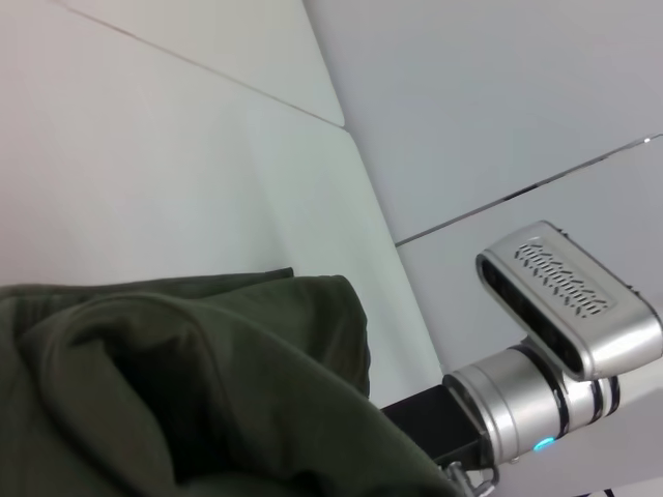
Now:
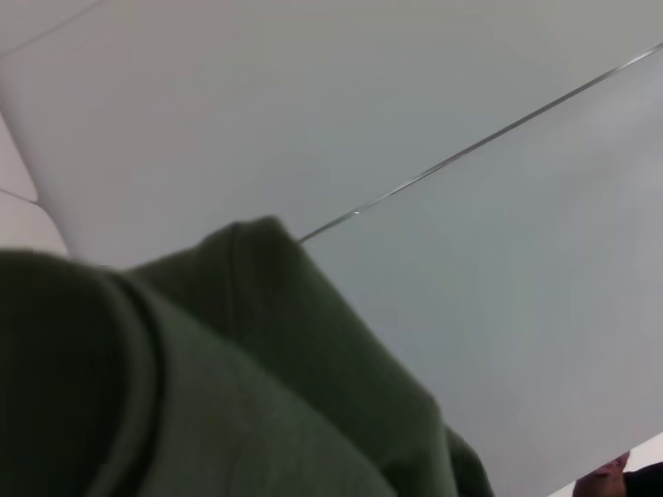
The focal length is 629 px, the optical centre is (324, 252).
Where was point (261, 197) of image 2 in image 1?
[534, 130]
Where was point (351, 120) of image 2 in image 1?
[635, 57]
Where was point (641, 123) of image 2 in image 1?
out of view
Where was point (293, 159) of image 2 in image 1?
[570, 95]
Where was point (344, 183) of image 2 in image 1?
[620, 120]
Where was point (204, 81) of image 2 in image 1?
[492, 20]
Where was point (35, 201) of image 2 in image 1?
[343, 126]
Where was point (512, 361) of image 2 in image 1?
out of view
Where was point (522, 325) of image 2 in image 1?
out of view
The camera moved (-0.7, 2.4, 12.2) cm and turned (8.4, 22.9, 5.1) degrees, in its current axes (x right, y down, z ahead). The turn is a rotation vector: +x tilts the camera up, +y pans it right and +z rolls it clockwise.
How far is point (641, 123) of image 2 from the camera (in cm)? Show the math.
Same point in image 1: out of view, so can't triangulate
Depth ≈ 68.9 cm
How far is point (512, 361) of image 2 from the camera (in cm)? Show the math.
Same point in image 1: out of view, so can't triangulate
Depth ≈ 68.1 cm
